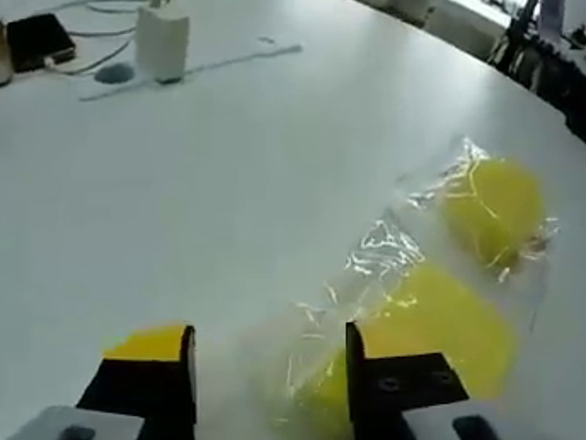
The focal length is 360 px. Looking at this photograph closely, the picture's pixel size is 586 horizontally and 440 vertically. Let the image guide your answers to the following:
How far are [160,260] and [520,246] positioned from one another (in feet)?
0.764

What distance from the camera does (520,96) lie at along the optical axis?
0.565 meters

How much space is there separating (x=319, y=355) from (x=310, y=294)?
0.036 m

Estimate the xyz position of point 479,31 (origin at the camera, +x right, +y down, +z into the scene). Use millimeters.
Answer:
(1187, -1102, 1789)

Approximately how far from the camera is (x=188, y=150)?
0.246m

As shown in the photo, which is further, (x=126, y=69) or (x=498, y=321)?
(x=126, y=69)

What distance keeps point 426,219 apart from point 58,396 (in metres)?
0.252

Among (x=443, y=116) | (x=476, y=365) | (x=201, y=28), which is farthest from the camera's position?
(x=201, y=28)

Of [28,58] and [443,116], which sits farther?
[443,116]

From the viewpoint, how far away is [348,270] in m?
0.208

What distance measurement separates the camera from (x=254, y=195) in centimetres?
23.2

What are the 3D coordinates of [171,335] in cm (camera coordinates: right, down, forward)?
(-3.6, 3.6, 10.1)

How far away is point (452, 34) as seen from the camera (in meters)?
2.040

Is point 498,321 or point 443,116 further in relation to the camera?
point 443,116

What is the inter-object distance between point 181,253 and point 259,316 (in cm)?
5.4

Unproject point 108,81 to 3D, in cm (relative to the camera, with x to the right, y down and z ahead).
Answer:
(-17.2, -12.4, 28.5)

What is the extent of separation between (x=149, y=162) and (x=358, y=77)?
28.6 centimetres

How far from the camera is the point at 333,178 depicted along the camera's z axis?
26.3 cm

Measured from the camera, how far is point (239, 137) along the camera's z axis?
27.0 centimetres

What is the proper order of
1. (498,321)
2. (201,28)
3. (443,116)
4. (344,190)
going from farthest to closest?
(201,28) → (443,116) → (344,190) → (498,321)

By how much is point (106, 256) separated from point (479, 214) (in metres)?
0.232

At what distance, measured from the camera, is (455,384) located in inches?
2.96

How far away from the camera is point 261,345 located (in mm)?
165
